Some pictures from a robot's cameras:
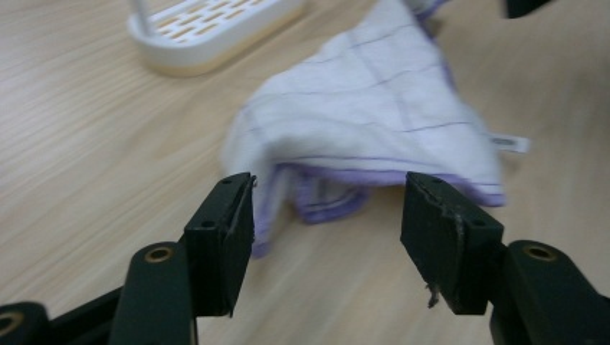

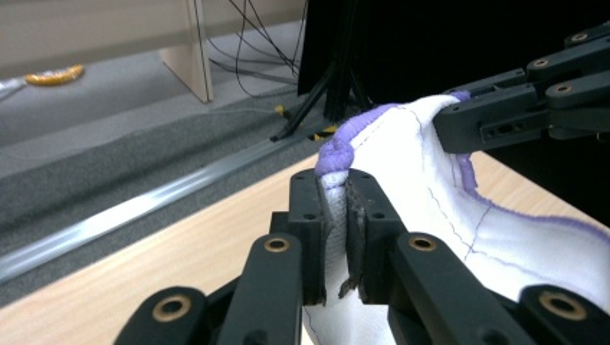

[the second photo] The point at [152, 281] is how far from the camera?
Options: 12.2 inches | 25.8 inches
12.2 inches

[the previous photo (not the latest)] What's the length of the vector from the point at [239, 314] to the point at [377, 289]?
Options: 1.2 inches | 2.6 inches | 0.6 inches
2.6 inches

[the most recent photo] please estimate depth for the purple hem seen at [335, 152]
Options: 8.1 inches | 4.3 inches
4.3 inches

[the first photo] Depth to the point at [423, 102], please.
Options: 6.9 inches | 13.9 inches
6.9 inches

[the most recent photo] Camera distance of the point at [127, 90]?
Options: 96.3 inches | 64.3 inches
64.3 inches

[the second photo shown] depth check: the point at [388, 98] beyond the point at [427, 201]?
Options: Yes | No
Yes

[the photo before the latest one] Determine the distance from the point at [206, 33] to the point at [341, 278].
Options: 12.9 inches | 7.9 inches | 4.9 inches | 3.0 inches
7.9 inches

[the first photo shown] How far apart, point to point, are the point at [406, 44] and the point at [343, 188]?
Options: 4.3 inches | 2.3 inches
4.3 inches

